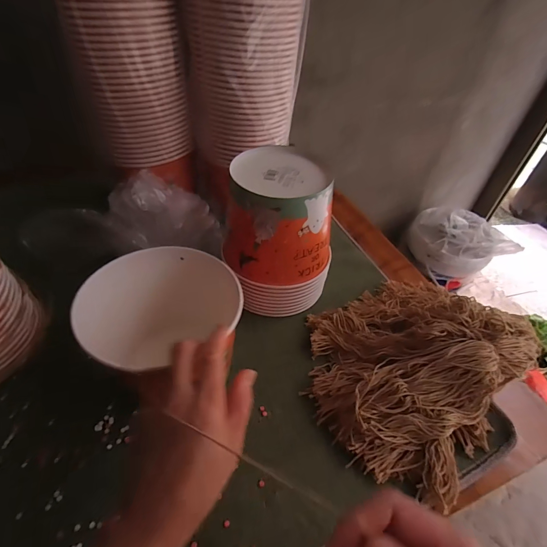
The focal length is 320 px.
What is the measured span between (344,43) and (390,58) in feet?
0.503

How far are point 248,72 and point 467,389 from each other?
0.477 m

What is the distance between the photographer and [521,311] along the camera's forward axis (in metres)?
1.500

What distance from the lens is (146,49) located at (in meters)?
0.420

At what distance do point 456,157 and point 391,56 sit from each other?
0.498 meters

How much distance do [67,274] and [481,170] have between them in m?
1.481

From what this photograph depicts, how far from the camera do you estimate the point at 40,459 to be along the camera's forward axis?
0.340 m

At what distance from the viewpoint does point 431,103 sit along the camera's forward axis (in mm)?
1037

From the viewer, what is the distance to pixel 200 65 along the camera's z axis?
0.440 m

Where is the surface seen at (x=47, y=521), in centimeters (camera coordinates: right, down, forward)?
(-21.6, 23.8, 30.8)

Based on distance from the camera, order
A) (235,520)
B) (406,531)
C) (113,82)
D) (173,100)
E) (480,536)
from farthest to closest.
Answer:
(480,536) → (173,100) → (113,82) → (235,520) → (406,531)

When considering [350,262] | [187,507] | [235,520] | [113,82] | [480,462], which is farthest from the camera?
[350,262]

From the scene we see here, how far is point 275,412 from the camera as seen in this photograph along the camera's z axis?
39.1 centimetres

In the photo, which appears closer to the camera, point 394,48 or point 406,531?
point 406,531

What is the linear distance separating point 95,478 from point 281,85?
547 mm

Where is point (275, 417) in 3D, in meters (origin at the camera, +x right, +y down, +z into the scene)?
(0.002, 0.173, 0.387)

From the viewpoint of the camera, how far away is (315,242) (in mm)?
415

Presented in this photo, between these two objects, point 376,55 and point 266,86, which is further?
point 376,55

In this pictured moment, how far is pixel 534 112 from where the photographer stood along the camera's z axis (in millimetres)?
1163

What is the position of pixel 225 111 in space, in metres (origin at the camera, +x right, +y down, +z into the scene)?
(-0.070, -0.238, 0.471)

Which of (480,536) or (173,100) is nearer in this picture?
(173,100)

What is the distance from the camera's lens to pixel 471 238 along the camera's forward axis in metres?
1.137

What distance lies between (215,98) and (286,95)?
0.359 feet
